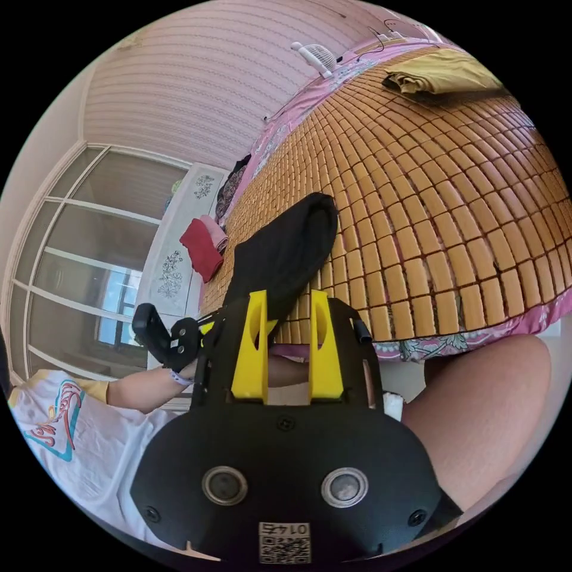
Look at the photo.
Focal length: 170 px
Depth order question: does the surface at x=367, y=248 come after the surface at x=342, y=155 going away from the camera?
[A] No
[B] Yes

A

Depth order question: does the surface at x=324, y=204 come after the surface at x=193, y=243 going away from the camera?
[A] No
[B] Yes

A

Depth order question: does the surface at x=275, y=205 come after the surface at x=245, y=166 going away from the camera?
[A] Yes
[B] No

B

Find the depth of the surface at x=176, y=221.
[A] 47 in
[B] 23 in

A

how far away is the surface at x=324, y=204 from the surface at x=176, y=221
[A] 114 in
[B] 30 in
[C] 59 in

C

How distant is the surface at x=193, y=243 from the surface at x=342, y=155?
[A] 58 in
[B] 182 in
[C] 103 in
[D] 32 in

D

